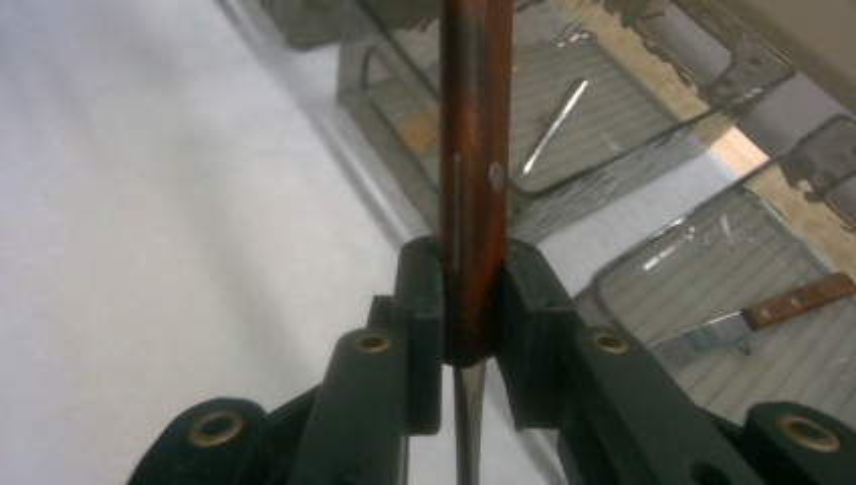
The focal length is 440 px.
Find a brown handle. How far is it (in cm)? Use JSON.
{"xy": [473, 25], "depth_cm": 7.9}
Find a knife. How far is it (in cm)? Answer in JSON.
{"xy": [681, 346], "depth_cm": 24.8}
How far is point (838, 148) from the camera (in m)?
0.28
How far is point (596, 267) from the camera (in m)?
0.26
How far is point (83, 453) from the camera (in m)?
0.16
